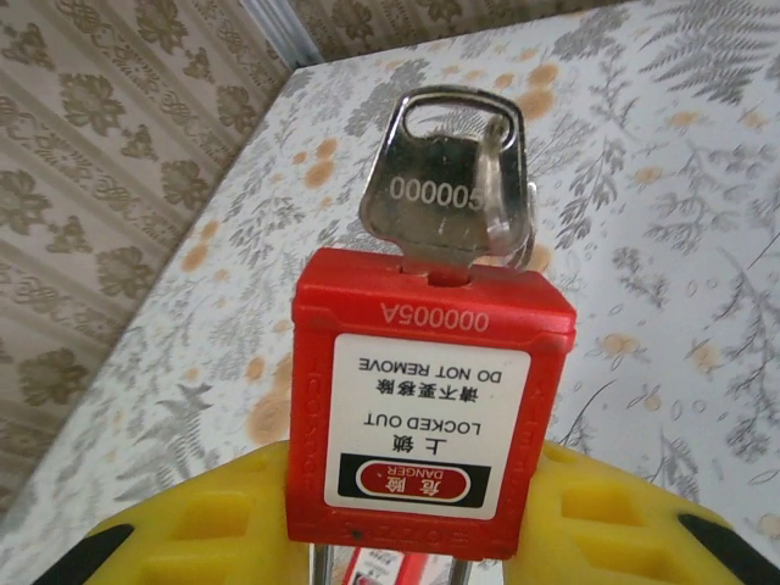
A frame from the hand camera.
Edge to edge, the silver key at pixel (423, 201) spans 23 mm.
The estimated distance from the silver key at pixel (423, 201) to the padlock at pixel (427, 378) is 25 mm.
